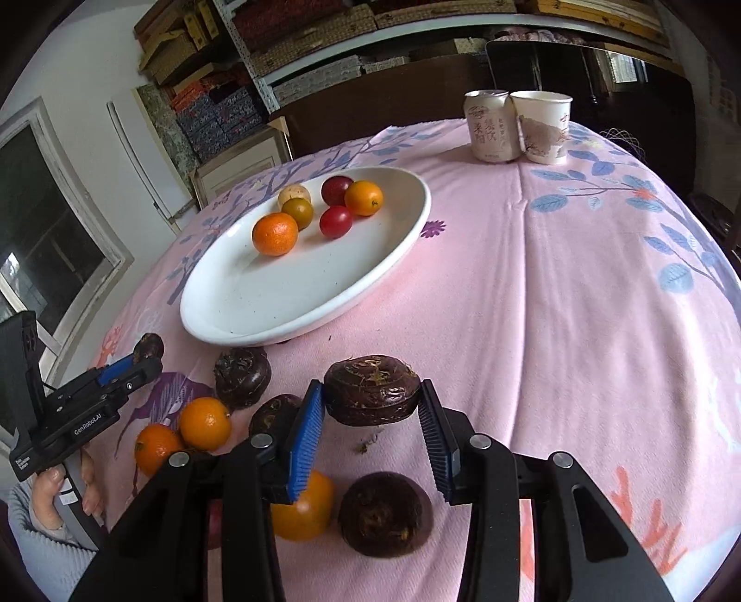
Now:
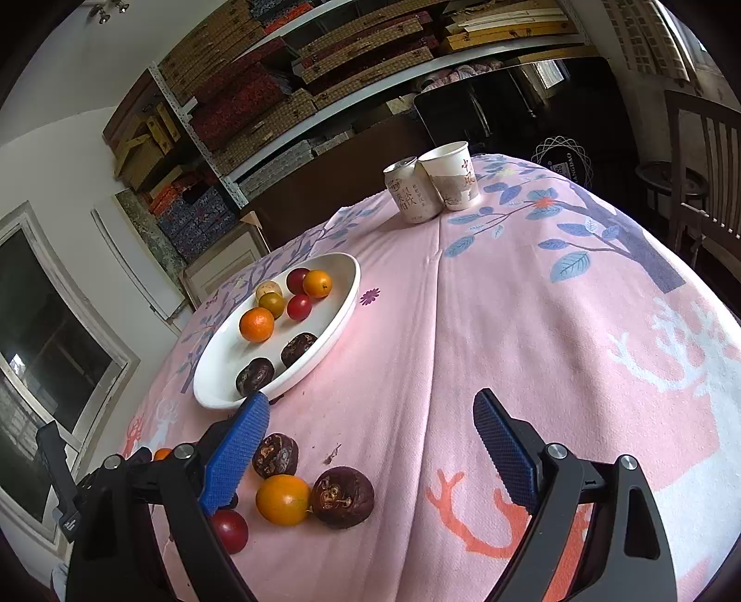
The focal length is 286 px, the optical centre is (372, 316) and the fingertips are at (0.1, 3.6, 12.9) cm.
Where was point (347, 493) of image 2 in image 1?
[403, 520]
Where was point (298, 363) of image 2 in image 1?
[332, 304]
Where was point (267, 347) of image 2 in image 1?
[283, 265]
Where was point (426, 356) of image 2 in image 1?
[516, 330]
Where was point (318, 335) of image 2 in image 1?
[364, 270]
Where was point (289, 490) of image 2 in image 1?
[311, 497]
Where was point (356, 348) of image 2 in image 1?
[413, 292]
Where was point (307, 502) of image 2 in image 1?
[330, 510]
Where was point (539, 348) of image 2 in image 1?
[647, 364]
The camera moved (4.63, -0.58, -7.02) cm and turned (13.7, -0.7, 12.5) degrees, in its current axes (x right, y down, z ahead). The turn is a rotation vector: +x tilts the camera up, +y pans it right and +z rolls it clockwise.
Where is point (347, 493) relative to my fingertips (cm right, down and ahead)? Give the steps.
Match in image 1: (403, 520)
Lens distortion: large, but it has little effect on this depth
Without the rotation = (403, 520) rotated by (-13.7, 0.7, -12.5) degrees = (477, 631)
Disparity in y = 631 − 493 = 138 px
Pixels from centre = 631 − 316 = 315 px
Depth = (focal length × move down − pixels from centre × move ahead) ÷ disparity = (286 × (-0.58) − 315 × (-7.02)) ÷ 138 = (-165.88 − (-2211.3)) ÷ 138 = 2045.42 ÷ 138 = 14.8 cm
Right of the camera ≈ -1.5 cm
Down from the camera ≈ 10.7 cm
From the fingertips = (right, down, depth) − fingertips = (-1.5, 10.7, 14.8) − (0.1, 3.6, 12.9) = (-1.6, 7.1, 1.9) cm
Would the fingertips close on that exact spot? no
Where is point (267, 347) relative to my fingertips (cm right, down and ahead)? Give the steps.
Match in image 1: (283, 265)
Lens distortion: too large to triangulate
Depth ≈ 33.8 cm
Right of the camera ≈ -13.1 cm
Down from the camera ≈ 3.9 cm
From the fingertips = (right, down, depth) − fingertips = (-13.1, 3.9, 33.8) − (0.1, 3.6, 12.9) = (-13.2, 0.3, 20.9) cm
Would the fingertips close on that exact spot? no
